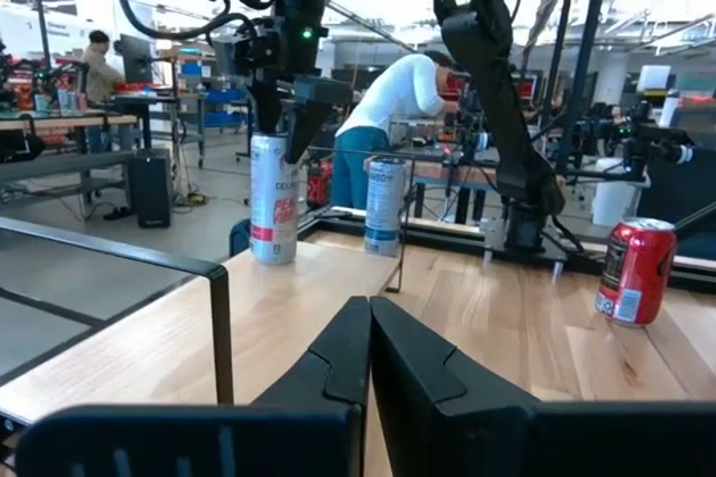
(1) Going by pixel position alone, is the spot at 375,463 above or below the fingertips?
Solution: Below.
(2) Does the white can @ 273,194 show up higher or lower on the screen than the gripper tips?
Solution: Higher.
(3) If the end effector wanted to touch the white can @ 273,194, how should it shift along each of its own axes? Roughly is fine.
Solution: Left 8 cm / down 6 cm / forward 40 cm.
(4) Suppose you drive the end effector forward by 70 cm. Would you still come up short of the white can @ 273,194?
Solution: No.
